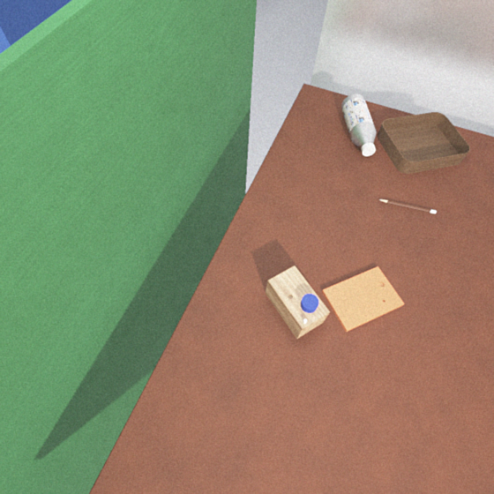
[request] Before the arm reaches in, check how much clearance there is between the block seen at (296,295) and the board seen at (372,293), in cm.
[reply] 3.0
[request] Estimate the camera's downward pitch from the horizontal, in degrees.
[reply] 59
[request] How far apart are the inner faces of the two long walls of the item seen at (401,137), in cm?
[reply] 14.8
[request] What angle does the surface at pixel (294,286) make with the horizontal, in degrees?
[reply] 0
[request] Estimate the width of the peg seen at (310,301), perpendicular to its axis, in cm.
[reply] 3.0
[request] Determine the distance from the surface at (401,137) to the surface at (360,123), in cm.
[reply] 14.1
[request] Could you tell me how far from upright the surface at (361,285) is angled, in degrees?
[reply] 90
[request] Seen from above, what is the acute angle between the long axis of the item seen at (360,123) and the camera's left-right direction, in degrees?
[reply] 86
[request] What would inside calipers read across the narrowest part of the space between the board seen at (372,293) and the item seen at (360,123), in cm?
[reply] 29.9
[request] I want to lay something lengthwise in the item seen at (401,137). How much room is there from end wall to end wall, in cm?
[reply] 17.7
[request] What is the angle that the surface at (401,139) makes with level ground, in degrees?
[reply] 0
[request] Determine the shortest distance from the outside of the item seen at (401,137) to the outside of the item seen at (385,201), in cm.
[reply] 9.9
